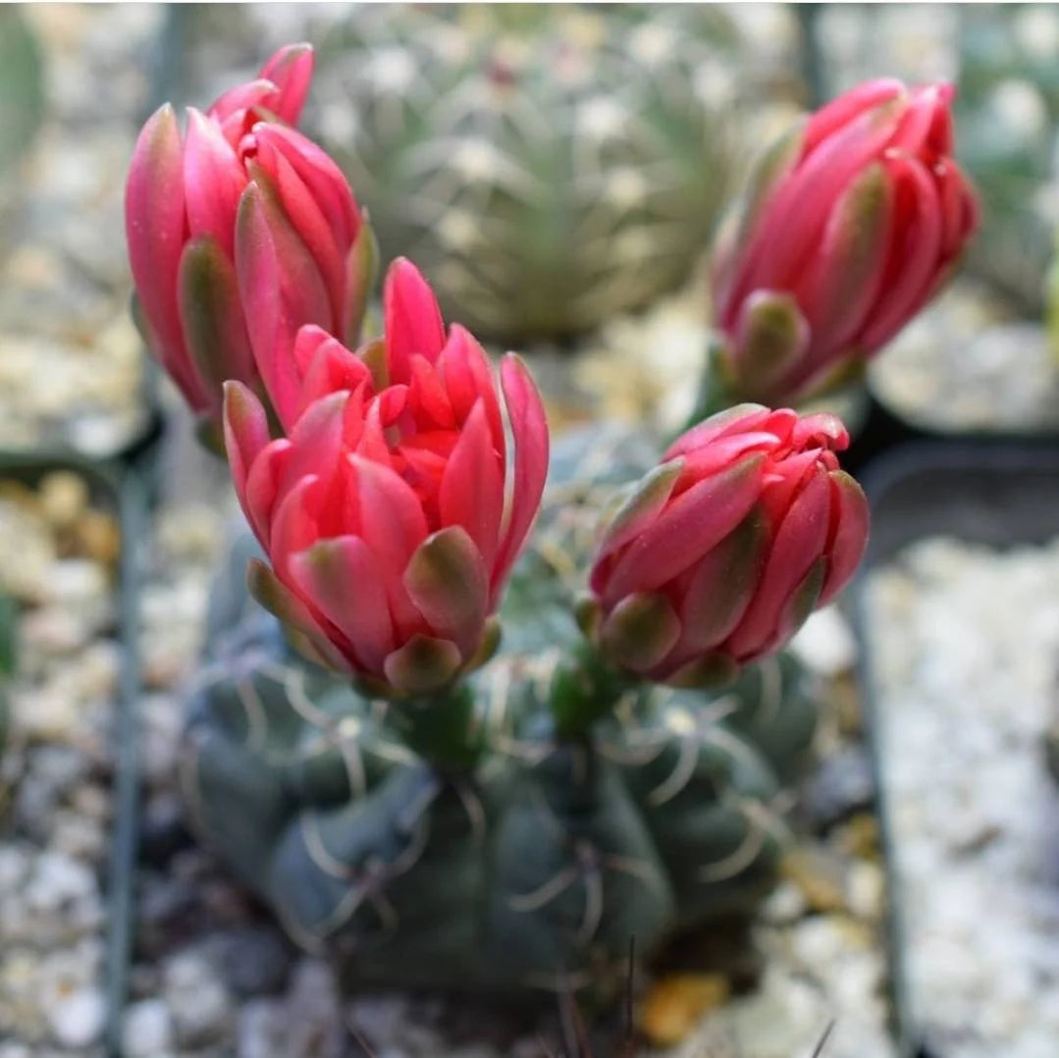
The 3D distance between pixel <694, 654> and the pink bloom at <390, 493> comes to 3.3cm.
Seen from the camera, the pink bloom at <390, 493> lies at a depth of 16.5cm.
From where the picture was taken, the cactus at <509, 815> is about 22.4cm away.
